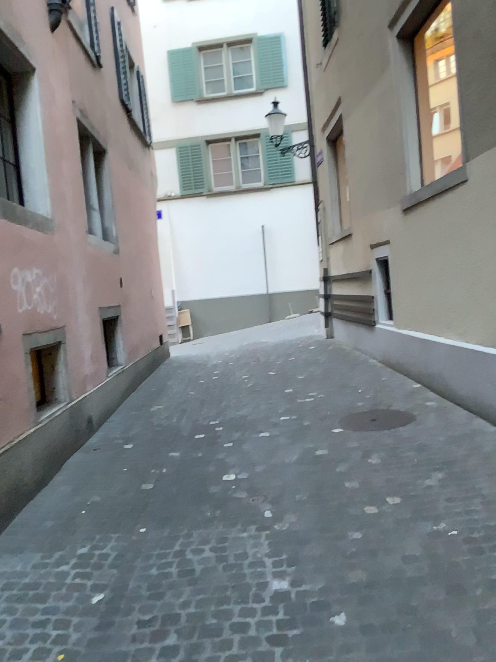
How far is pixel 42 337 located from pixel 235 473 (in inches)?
71.3

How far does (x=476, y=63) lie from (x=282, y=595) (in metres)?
3.98

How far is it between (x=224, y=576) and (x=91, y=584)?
0.65 metres

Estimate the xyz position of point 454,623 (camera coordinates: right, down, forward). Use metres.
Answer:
(0.81, 1.14, 2.31)

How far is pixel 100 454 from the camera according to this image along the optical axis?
493 centimetres

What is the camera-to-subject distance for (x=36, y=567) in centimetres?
305

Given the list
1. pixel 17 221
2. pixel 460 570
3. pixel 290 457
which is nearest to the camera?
pixel 460 570

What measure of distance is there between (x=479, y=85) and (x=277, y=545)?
3684 mm

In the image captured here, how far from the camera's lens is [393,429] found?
488cm

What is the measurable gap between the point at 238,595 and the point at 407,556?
2.74ft

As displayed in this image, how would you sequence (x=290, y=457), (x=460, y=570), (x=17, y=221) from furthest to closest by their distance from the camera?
1. (x=290, y=457)
2. (x=17, y=221)
3. (x=460, y=570)

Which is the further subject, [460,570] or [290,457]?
[290,457]

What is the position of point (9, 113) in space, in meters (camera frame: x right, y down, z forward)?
(-1.75, -1.59, 4.30)

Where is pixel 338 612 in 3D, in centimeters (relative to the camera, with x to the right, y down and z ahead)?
(38, 117, 247)

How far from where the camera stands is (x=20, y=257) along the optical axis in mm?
4156

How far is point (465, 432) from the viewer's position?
4.70 metres

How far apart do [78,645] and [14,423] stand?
5.87 feet

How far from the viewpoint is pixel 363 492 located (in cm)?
367

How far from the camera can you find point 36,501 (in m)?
3.94

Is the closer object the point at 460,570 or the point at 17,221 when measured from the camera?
the point at 460,570

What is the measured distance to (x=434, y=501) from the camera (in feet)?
11.2

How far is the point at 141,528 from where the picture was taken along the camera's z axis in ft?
11.5
